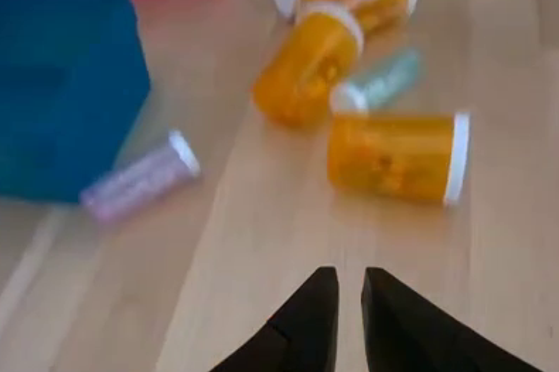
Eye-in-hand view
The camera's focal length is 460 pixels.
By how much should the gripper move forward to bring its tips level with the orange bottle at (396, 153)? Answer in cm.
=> 13 cm.
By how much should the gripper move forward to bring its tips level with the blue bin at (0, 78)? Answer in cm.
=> 24 cm.
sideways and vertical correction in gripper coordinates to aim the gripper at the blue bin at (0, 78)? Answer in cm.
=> 23 cm left / 4 cm up.
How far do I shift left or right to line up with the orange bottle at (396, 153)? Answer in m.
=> 0.03 m right.
